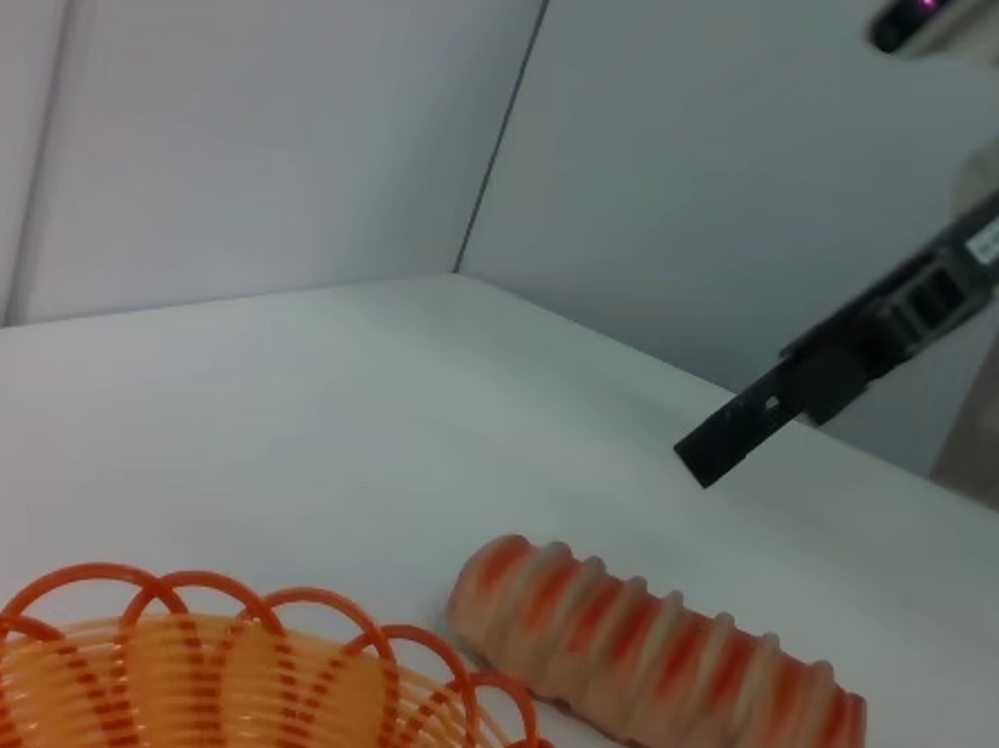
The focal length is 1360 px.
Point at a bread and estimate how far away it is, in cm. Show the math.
Position in the image: (704, 693)
Endpoints: (630, 740), (687, 609)
Span in the image = √((687 - 630)² + (740 - 609)²) = 143 px
Real span ≈ 4.6 cm
Distance from the camera = focal length × real span / span in the image = 1360 × 4.6 / 143 = 43.7 cm
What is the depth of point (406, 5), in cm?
75.2
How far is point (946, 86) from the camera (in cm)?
81.7
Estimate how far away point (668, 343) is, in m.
0.905
